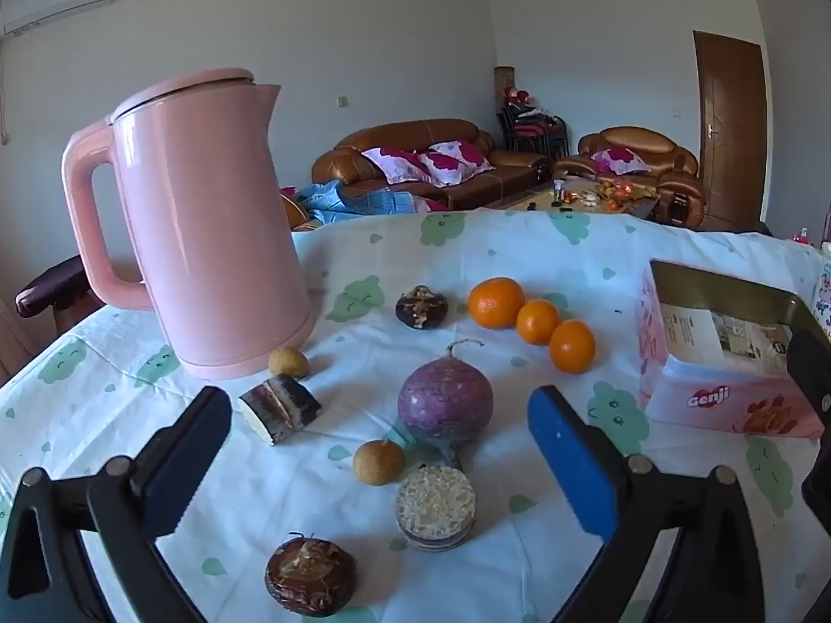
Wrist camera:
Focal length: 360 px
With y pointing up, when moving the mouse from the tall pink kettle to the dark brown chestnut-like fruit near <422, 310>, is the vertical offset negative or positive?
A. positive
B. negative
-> B
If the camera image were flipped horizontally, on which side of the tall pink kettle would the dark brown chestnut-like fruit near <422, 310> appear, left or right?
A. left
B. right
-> A
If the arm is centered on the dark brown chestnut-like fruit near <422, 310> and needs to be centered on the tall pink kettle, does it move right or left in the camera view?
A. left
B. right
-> A
